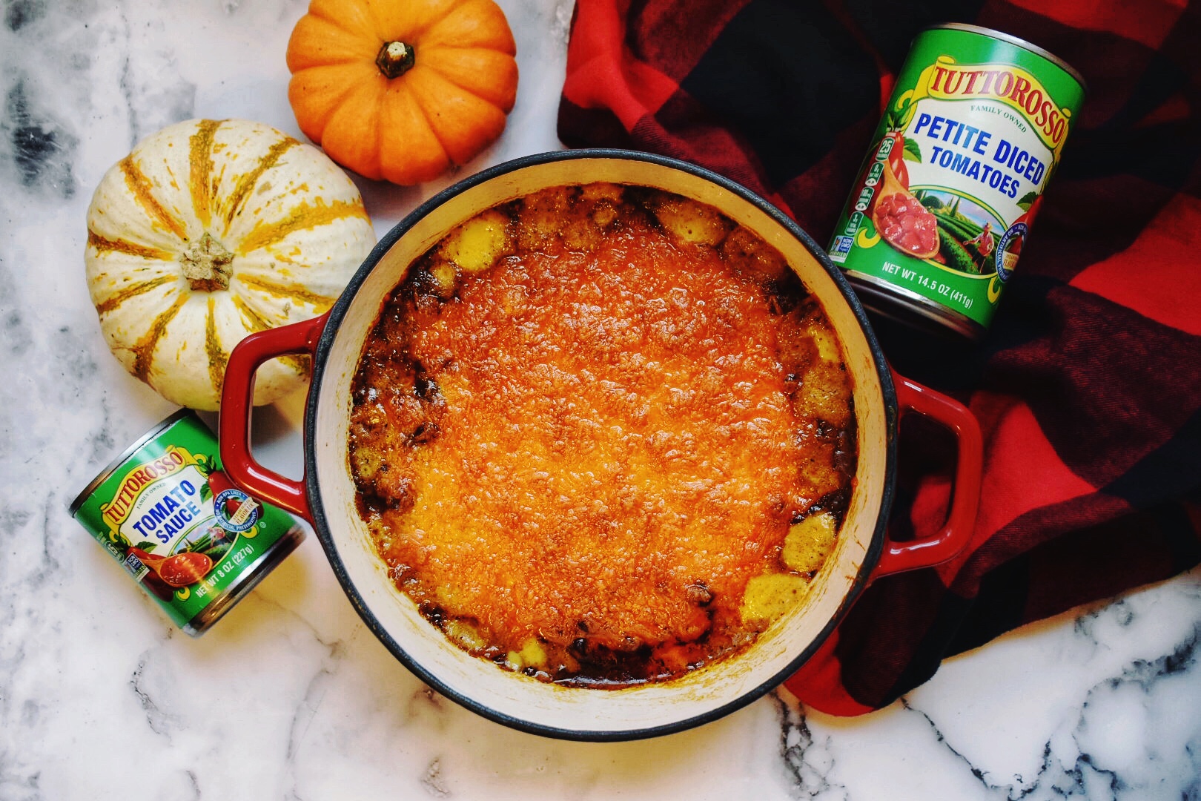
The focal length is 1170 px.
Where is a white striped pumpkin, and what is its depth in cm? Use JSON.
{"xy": [219, 252], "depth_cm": 48.6}
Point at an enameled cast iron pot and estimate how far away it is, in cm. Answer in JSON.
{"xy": [490, 678], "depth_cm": 49.0}
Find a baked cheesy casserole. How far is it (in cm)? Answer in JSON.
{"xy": [600, 436], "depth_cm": 49.2}
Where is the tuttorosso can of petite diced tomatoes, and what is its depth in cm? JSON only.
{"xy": [956, 176], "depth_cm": 46.3}
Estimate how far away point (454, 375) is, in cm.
49.3
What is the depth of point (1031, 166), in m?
0.468
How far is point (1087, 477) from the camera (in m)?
0.504
